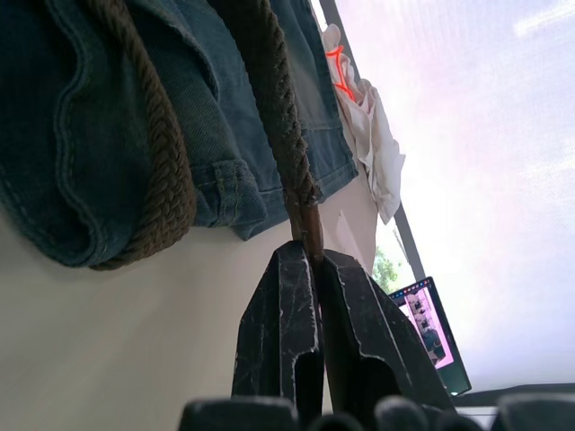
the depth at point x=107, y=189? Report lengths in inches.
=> about 4.4 inches
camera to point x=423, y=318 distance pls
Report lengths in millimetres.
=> about 841 millimetres
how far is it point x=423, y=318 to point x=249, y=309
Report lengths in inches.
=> about 34.2 inches
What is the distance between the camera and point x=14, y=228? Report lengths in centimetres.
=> about 10.7 centimetres
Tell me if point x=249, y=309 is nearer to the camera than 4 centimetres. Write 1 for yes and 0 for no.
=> 0
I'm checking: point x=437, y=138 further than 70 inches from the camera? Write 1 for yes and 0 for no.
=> 0
